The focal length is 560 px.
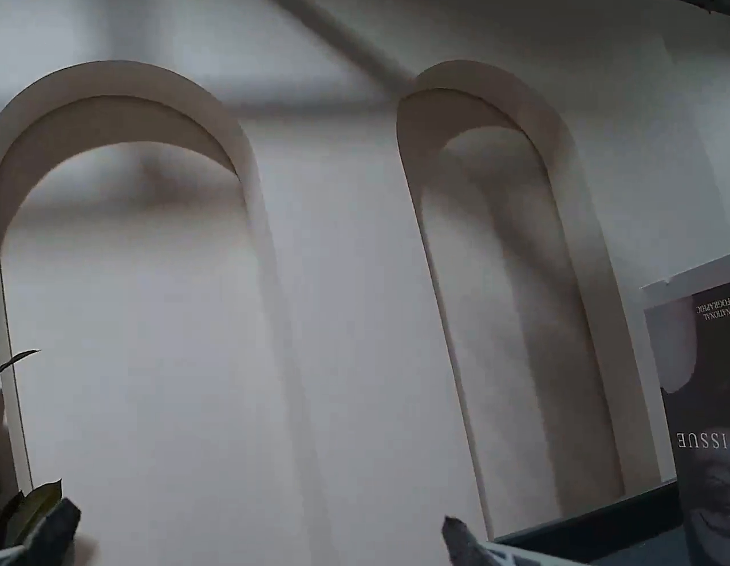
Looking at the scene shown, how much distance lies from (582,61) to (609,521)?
2.307 metres

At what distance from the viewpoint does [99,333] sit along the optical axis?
1.558 m

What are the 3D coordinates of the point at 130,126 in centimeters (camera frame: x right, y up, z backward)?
(-75.0, 53.1, -179.0)

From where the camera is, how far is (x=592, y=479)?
210.8 centimetres

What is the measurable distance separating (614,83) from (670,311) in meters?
2.368

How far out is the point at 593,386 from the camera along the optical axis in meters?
2.235

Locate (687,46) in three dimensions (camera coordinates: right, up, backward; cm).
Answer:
(184.8, 136.9, -327.0)

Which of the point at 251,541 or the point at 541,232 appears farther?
the point at 541,232

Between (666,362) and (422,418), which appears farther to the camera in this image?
(422,418)

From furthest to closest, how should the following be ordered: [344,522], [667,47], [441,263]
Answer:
[667,47]
[441,263]
[344,522]

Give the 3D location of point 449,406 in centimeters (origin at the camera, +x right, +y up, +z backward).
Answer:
(27.0, -36.9, -173.6)

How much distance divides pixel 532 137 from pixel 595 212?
0.437m

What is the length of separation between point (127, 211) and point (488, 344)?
1336 mm

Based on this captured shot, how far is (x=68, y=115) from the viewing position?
171.8 centimetres

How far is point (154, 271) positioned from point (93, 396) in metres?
0.430

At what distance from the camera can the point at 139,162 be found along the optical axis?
1767 mm

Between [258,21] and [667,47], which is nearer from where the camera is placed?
[258,21]

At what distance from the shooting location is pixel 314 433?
1.542 meters

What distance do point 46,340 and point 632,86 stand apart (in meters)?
2.561

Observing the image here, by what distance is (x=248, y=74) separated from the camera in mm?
1797

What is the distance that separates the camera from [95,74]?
65.32 inches

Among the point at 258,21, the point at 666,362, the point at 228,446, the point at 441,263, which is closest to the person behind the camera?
the point at 666,362

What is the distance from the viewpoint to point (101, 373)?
1524 mm
